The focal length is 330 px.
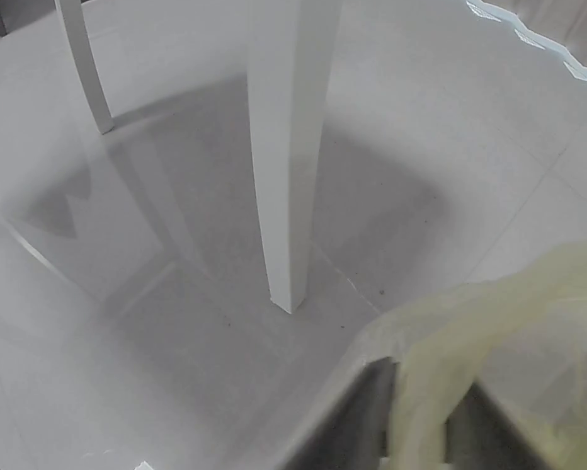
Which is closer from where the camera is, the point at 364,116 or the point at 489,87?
the point at 364,116

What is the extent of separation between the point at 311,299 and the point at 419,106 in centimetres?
40.2

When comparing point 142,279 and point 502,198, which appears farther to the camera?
point 502,198

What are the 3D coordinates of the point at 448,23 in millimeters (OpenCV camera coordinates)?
(422, -631, 763)

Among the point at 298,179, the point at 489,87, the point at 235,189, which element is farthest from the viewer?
the point at 489,87

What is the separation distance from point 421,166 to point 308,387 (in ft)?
1.102

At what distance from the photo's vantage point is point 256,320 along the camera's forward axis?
1.098ft

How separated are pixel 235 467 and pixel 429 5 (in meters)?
1.192

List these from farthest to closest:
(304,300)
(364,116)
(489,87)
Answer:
(489,87), (364,116), (304,300)

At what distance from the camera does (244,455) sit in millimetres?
272

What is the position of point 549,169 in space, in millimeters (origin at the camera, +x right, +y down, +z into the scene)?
(458, -113, 460)

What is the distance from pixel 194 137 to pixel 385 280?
1.060ft

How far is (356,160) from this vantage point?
0.448 metres

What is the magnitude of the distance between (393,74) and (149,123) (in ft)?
1.463

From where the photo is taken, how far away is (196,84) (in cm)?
52.3

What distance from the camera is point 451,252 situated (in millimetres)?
374

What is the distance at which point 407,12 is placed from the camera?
2.534 ft

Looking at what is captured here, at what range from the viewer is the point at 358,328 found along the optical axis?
330mm

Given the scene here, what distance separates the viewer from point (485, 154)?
47.0 centimetres

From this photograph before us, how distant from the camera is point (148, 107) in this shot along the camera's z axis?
0.490 metres

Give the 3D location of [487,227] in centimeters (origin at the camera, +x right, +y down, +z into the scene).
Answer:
(26.3, -0.6, 39.5)

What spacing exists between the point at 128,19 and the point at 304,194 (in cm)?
75.4

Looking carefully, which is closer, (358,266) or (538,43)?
(358,266)
